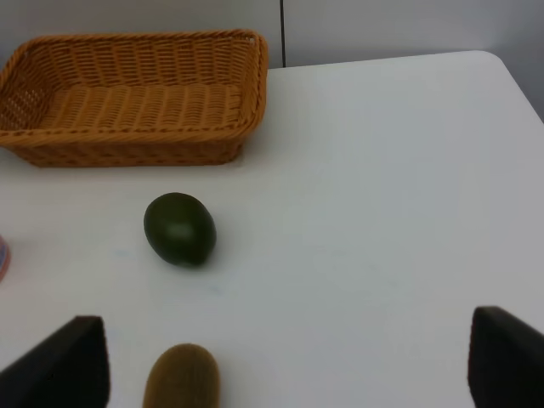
The planar move that aligns the end effector with the kiwi is 64 mm to the left and 166 mm down.
The left/right displacement of the dark green fruit relative to the tool tip is 81 mm to the left.
The approach-axis offset between the TCP and the dark green fruit is 291 mm.
